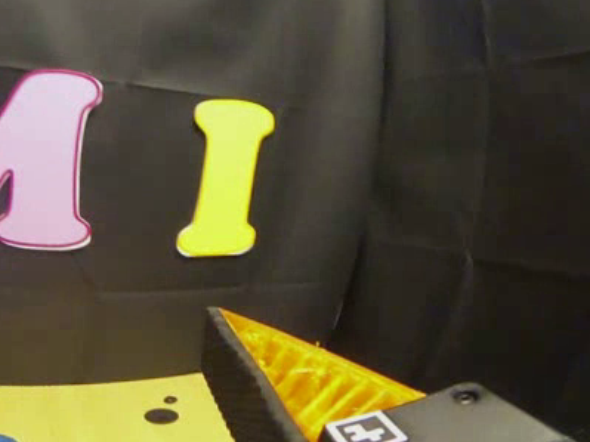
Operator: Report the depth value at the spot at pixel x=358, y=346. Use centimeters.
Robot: About 102.6 centimeters
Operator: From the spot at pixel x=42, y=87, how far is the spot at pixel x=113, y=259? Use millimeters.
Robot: About 336 millimeters
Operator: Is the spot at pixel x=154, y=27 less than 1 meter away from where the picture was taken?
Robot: Yes
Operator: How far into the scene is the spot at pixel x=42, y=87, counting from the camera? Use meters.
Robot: About 0.595 meters
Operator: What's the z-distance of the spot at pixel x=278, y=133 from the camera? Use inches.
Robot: About 35.3 inches
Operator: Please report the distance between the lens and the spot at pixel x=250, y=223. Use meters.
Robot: About 0.889 meters
